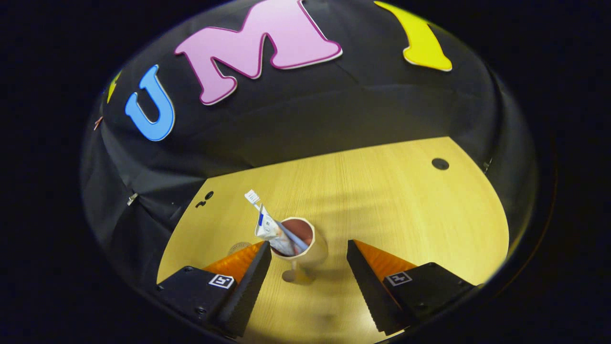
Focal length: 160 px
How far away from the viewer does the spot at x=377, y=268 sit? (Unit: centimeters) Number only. 8.0
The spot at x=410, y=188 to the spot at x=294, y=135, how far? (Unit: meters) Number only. 0.330
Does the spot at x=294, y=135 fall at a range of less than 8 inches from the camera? no
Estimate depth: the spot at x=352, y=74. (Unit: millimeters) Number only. 248
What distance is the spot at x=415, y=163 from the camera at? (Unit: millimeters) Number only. 331
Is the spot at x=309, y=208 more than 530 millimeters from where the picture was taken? no
